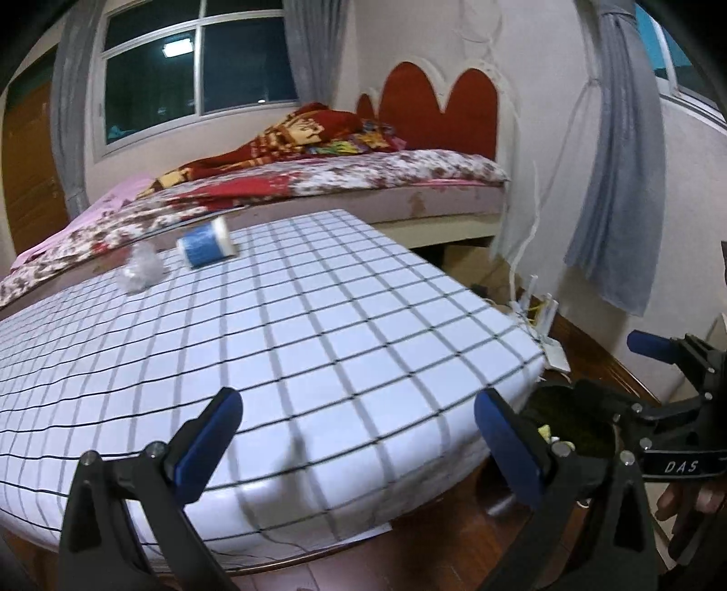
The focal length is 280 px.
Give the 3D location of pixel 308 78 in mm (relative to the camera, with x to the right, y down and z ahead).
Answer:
(-323, -1654, 1458)

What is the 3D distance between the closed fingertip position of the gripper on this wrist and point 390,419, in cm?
5.9

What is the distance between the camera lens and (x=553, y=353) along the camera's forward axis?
72.8 cm

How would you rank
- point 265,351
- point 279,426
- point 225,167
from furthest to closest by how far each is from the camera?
1. point 225,167
2. point 265,351
3. point 279,426

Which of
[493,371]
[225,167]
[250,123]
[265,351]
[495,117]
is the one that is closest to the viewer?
[493,371]

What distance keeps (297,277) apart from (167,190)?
91.5 cm

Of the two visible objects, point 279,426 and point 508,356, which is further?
point 508,356

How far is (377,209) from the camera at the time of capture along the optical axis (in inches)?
28.39

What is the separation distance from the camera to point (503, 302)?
0.864m

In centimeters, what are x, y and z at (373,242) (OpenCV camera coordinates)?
(2.9, -10.5, 42.0)

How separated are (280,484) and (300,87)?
2.202 metres

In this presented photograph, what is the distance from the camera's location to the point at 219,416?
8.7 centimetres

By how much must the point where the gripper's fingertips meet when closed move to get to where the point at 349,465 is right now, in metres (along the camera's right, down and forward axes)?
(-0.002, 0.058, 0.019)

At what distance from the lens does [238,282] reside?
13.52 inches

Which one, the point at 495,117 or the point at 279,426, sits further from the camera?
the point at 495,117

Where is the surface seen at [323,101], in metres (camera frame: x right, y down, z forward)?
(-0.223, -1.534, 1.616)

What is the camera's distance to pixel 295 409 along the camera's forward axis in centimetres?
18.1

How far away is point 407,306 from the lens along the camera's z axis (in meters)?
0.274

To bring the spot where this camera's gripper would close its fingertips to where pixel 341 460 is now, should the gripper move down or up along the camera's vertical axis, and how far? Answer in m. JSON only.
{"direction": "down", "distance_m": 0.055}

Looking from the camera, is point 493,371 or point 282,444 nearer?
point 282,444

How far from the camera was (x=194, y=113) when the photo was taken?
4.506 feet

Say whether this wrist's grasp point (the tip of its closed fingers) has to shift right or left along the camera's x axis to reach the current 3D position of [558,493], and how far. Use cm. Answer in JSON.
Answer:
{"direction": "right", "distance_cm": 5.2}

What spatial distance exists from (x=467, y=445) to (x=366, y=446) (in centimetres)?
10.1

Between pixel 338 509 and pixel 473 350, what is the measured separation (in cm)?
16.1

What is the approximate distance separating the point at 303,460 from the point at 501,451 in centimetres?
11.6

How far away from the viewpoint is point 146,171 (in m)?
1.383

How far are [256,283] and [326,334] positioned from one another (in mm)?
144
